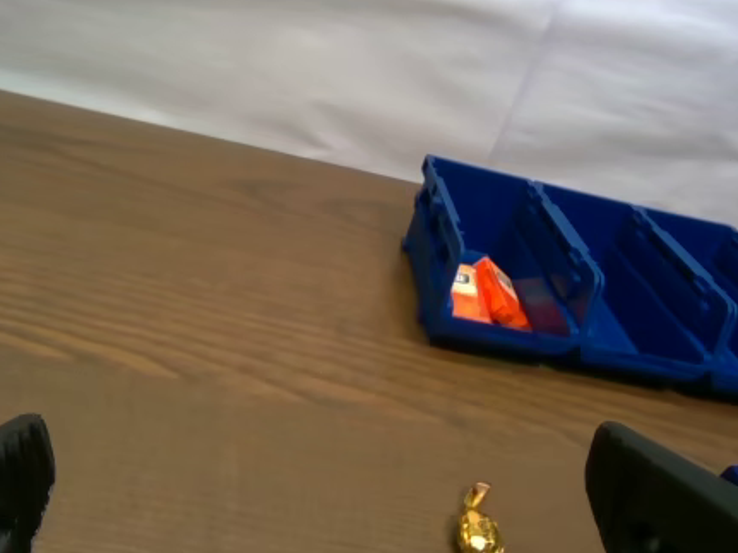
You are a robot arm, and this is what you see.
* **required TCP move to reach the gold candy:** Right 7 cm, down 17 cm, forward 11 cm.
